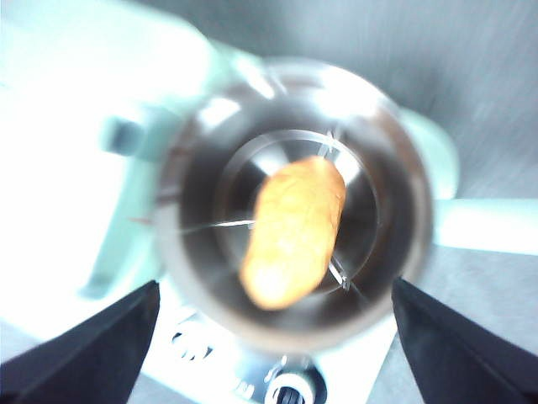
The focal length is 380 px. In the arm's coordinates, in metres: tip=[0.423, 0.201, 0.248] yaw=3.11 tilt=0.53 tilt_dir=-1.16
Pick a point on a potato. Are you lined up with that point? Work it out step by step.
Potato: at (299, 201)
Spot straight below the gripper: (312, 271)
Offset right in the image ≈ -0.006 m
Offset up in the image ≈ 0.038 m
Image right, in the arm's axes = (cos(yaw), sin(yaw)) = (cos(3.11), sin(3.11)) = (-1.000, 0.032)
Image up, in the arm's axes = (-sin(yaw), cos(yaw)) = (-0.032, -1.000)
Move = offset right × image right + offset up × image up = -0.006 × (-1.000, 0.032) + 0.038 × (-0.032, -1.000) = (0.005, -0.038) m
New position = tip + move = (0.423, 0.201) + (0.005, -0.038) = (0.428, 0.163) m
Distance to move = √(0.005² + (-0.038)²) = 0.038 m
Lined up (within 0.02 m)? 0.038 ≥ 0.02, so no
